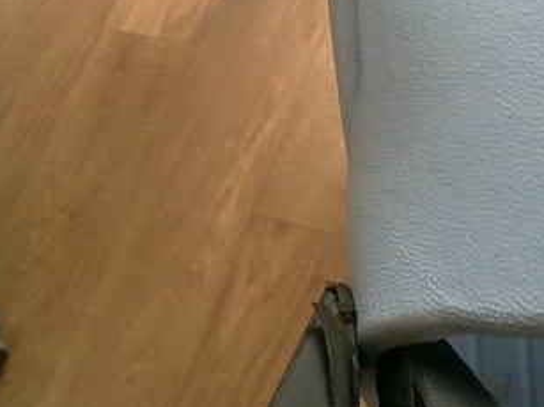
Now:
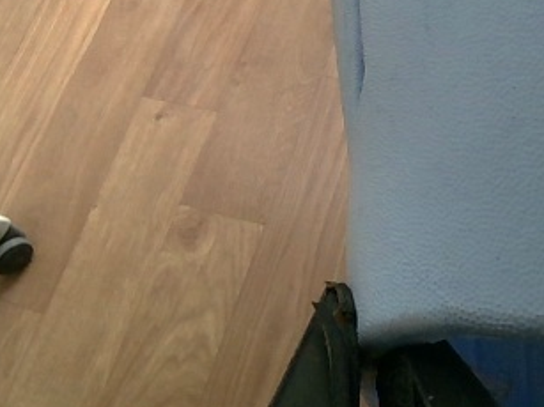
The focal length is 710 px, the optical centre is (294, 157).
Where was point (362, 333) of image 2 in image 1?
on the gripper
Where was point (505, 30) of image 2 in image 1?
moved
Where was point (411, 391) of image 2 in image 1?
on the gripper
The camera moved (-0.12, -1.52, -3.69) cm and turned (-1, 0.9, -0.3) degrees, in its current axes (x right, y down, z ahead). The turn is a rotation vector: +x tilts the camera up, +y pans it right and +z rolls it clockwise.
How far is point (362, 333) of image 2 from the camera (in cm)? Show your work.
In image 1: it moves with the camera, so can't triangulate
Depth ≈ 7.8 cm
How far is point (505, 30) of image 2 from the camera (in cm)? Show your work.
In image 1: it moved, so can't triangulate
Depth ≈ 7.5 cm
